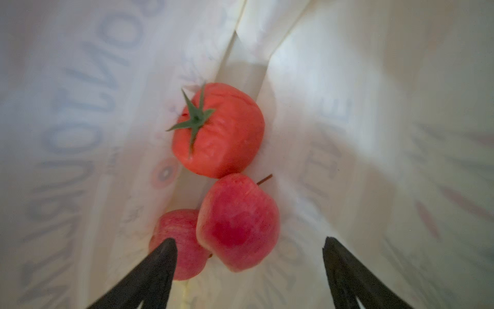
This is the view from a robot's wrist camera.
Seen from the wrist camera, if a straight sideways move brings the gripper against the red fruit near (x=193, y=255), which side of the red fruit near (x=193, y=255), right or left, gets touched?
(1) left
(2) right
2
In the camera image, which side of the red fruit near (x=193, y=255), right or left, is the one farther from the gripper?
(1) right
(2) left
2
